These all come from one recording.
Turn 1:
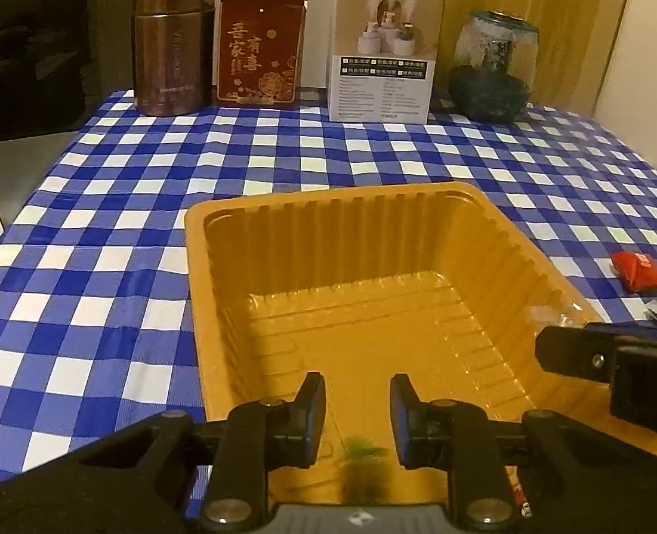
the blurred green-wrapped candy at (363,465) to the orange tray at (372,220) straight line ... 7 inches
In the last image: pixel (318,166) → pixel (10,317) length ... 13 inches
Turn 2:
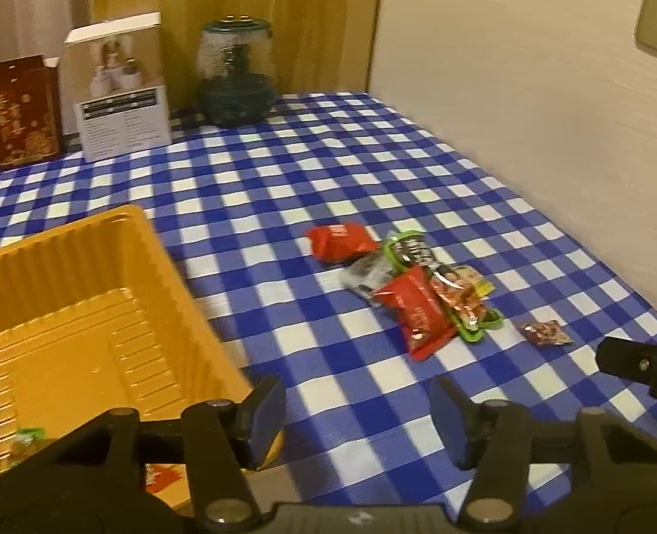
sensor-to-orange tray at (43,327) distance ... 13 inches
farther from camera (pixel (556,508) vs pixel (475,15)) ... pixel (475,15)
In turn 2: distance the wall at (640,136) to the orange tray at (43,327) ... 24 inches
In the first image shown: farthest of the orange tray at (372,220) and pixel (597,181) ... pixel (597,181)
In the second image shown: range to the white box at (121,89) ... 21 inches
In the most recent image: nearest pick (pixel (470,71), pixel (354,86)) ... pixel (470,71)
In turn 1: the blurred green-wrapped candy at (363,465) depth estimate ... 9 inches
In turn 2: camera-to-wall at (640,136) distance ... 14 inches
